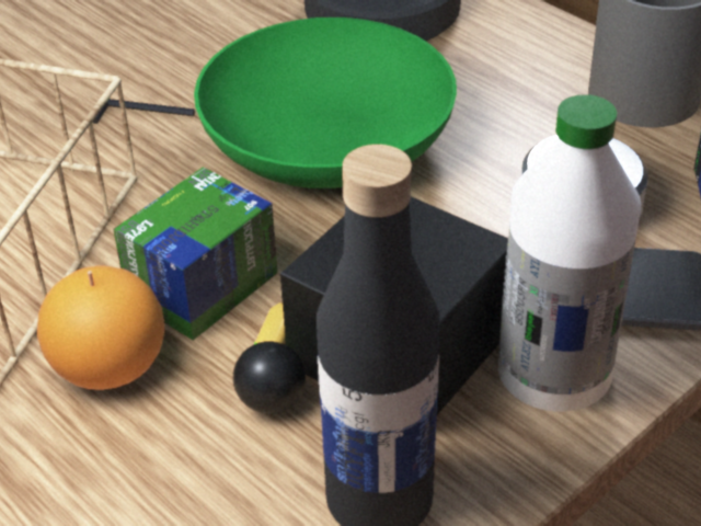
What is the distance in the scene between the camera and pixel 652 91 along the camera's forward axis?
949mm

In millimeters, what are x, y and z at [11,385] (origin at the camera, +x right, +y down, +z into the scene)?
(-207, 74, 788)

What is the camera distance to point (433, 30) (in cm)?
105.7

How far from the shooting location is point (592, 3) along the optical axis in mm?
1387

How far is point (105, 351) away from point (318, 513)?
153 millimetres

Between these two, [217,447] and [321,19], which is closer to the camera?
[217,447]

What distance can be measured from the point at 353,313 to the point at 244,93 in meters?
0.417

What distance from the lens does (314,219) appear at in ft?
2.948

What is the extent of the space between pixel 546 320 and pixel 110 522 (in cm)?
26.5

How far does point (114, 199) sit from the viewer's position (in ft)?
3.015

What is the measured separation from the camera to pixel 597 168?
66.7 cm

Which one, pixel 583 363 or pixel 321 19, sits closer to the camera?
pixel 583 363

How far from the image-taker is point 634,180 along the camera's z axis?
0.868 meters

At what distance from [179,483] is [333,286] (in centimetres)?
18.7

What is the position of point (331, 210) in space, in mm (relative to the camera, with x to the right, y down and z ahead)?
(-13, -36, 905)

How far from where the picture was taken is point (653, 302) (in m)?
0.819
